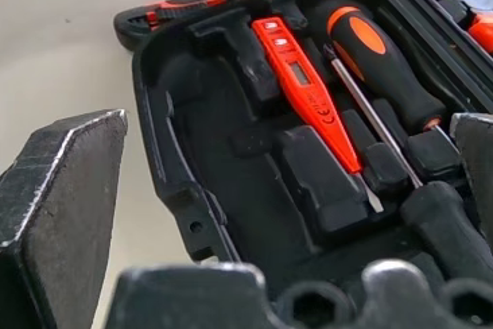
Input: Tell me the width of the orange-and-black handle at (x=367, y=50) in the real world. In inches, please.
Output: ~0.8 in
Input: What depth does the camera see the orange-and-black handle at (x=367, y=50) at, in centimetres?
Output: ~24.5 cm
